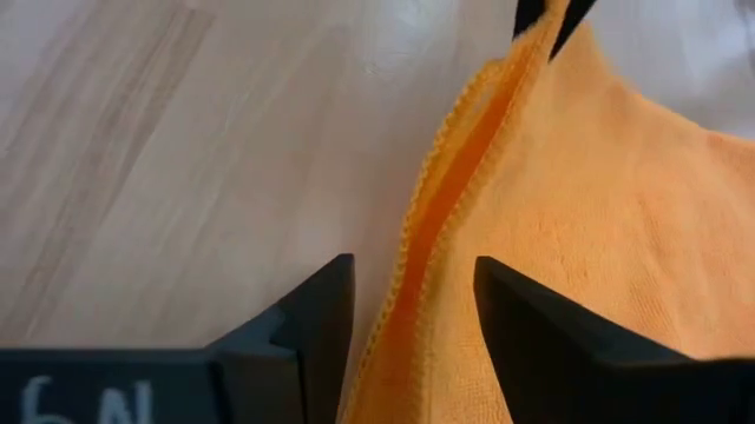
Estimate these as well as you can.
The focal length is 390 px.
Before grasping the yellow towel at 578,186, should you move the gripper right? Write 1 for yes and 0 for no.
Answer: 1
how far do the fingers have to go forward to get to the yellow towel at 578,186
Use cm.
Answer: 7.2
